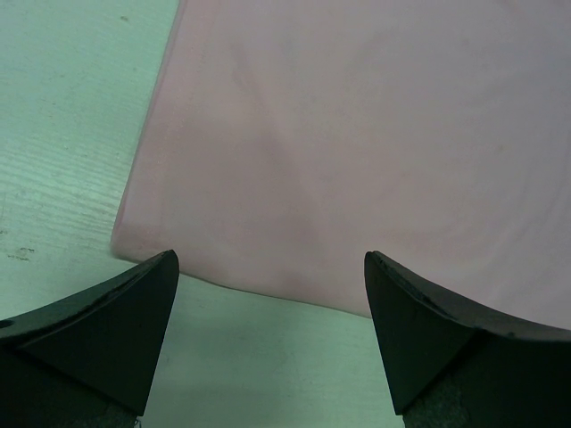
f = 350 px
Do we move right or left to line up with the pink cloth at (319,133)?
right
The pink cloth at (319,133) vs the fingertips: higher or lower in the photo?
higher
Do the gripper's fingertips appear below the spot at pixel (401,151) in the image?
yes
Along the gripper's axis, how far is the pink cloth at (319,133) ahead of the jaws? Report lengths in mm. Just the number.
108
